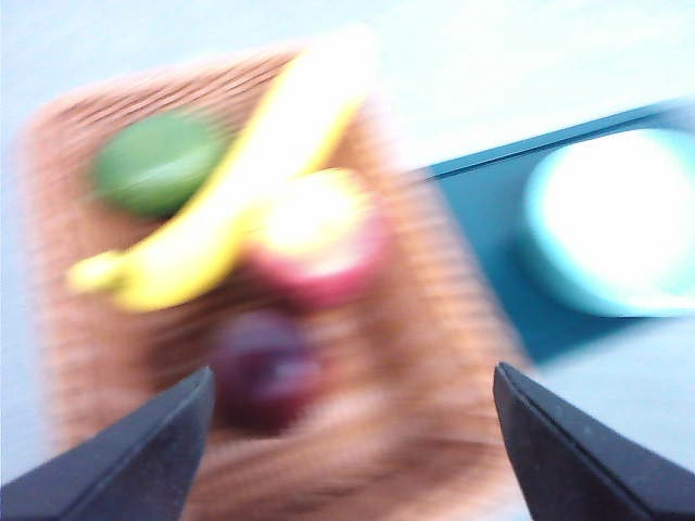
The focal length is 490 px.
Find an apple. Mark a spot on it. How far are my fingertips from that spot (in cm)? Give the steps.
Where the fingertips would meet: at (359, 379), depth: about 12.3 cm
Apple: at (319, 239), depth: about 24.3 cm
Forward = object depth - fingertip depth = 24.3 - 12.3 = 12.0 cm
Right of the fingertips: about -1.9 cm
Down from the fingertips: about -4.1 cm
Straight-line distance = sqrt(forward^2 + right^2 + down^2) = sqrt(12.0^2 + (-1.9)^2 + (-4.1)^2) = 12.8 cm
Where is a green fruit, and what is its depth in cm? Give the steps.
Location: (153, 165)
Edges: (116, 204), (199, 116)
Span in the image = sqrt((199 - 116)^2 + (204 - 116)^2) = 121 px
True span: about 6.9 cm
Depth = focal length * true span / span in the image = 490 * 6.9 / 121 = 27.9 cm
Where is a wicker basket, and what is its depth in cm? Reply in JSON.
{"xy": [399, 444], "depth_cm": 26.6}
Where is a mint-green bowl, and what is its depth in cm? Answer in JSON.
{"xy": [609, 233], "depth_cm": 32.7}
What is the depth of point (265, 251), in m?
0.245
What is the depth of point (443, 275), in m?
0.256
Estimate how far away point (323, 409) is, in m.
0.269
